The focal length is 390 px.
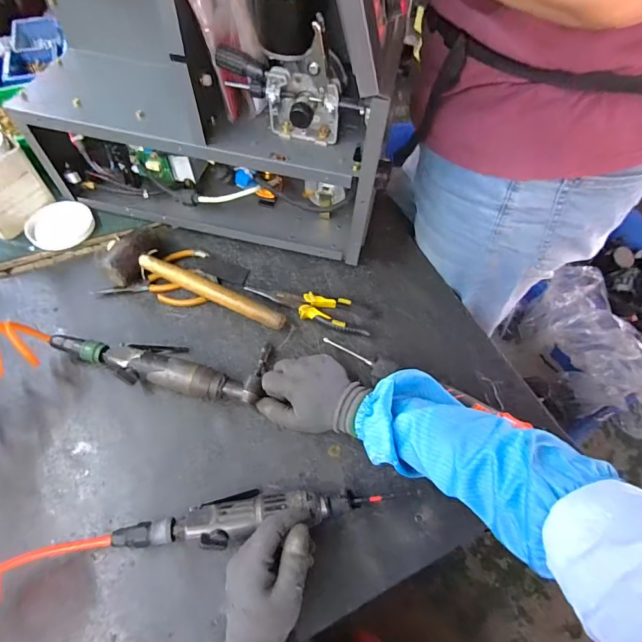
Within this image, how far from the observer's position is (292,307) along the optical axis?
0.592 meters

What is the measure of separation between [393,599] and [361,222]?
36.23 inches

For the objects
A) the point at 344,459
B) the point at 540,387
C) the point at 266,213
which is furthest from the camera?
the point at 540,387

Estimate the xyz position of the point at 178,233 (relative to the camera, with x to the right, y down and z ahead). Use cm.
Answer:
(-24.4, -15.0, 65.9)

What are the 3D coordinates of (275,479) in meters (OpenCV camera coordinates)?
(-0.056, 0.198, 0.481)

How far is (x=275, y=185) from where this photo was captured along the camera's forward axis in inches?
25.16

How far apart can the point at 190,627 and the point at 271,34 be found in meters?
0.650

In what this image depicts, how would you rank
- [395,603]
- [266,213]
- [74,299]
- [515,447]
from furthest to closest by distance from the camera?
[395,603], [266,213], [74,299], [515,447]

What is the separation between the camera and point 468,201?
50.1 cm

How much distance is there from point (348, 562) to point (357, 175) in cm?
45.6

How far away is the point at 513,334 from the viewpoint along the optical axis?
1.247 metres

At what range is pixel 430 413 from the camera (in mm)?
407

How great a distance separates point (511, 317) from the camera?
122.4 cm

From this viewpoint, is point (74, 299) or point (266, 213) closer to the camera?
point (74, 299)

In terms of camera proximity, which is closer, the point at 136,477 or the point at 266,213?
the point at 136,477

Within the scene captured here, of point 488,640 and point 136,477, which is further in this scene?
point 488,640

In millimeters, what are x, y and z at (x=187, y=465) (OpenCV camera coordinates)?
(-168, 182, 484)

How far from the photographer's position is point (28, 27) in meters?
0.910

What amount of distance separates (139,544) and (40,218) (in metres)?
0.539

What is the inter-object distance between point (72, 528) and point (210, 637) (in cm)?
19.9

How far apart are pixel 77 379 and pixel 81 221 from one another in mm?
281

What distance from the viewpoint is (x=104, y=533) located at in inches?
17.07

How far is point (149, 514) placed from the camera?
45.4cm
